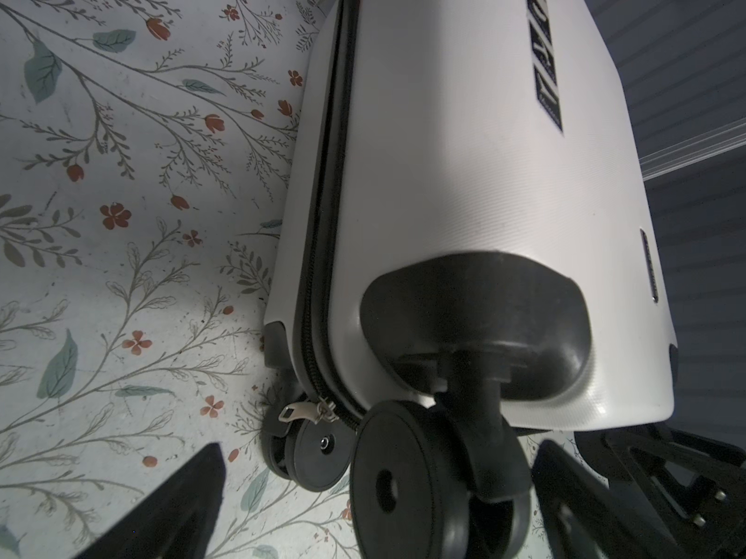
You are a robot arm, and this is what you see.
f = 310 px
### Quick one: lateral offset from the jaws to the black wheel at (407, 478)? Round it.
1 cm to the right

